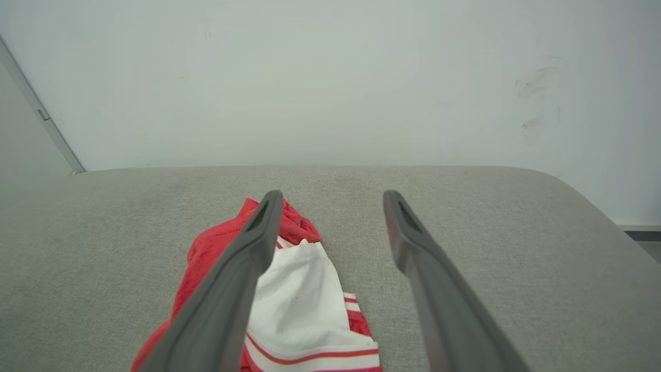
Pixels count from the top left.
How far is point (x=67, y=319) from where the picture was taken (millimeters)? A rough figure will do. Just the number.
254
Of point (x=390, y=306) and point (x=232, y=196), which lies nearer to the camera?
point (x=390, y=306)
Point (x=272, y=291) closer than 400 millimeters to the lens? Write 1 for yes and 0 for no.
1
Tell me the distance between point (x=283, y=125) and point (x=272, y=291). Use millimeters. A rough figure will do. Just the number.
550
Between point (x=283, y=125) and point (x=323, y=317), which is at greater depth?
point (x=283, y=125)
From this vantage point, how far off is point (x=382, y=129) (millimeters)? A rough figure will do. Just the number.
649
Give an estimate of the distance between point (x=382, y=129) and point (x=390, y=306). Use millimeters. A rough figure will do. Just the number.
487
